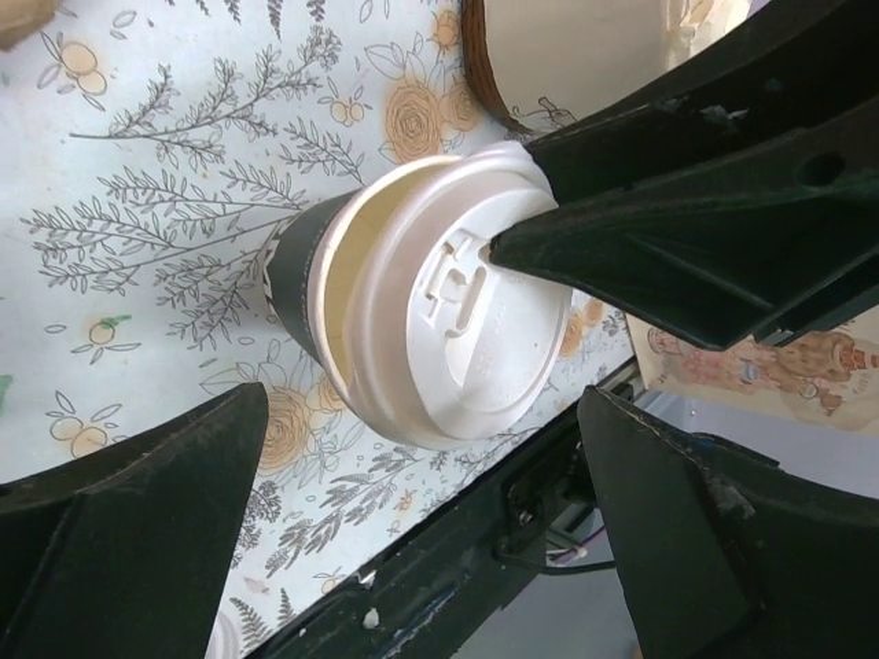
The remaining forward travel before the fingers are even with the white lid at <453, 335> is 0.6 in.
